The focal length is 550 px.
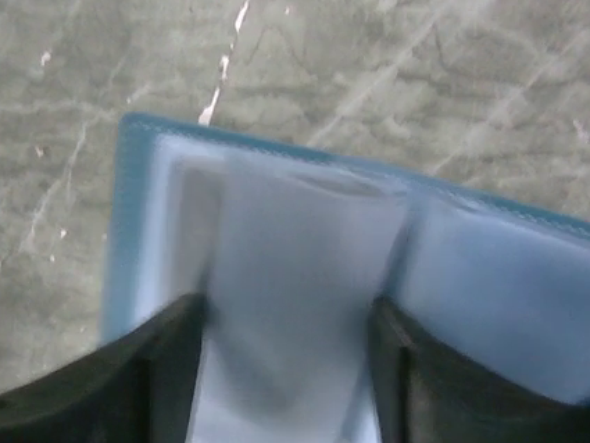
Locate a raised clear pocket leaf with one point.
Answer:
(288, 260)

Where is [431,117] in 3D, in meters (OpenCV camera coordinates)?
(0.036, -0.028, 0.146)

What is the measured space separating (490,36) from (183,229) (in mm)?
99

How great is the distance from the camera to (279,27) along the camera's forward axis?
145 mm

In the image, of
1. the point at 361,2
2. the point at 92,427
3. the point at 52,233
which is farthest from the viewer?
the point at 52,233

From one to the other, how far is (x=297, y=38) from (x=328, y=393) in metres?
0.101

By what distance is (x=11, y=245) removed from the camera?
171mm

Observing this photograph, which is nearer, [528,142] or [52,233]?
[528,142]

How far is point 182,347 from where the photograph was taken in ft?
0.347

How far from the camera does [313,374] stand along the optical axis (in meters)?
0.159

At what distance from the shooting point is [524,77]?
141 mm

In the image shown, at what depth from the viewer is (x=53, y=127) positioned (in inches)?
6.27

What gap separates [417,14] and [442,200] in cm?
4.8

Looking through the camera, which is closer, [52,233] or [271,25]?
[271,25]

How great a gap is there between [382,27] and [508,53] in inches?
1.30

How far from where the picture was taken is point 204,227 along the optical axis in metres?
0.159

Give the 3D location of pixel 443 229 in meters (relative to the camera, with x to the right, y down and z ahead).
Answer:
(0.039, 0.002, 0.142)

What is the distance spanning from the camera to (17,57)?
0.510 feet
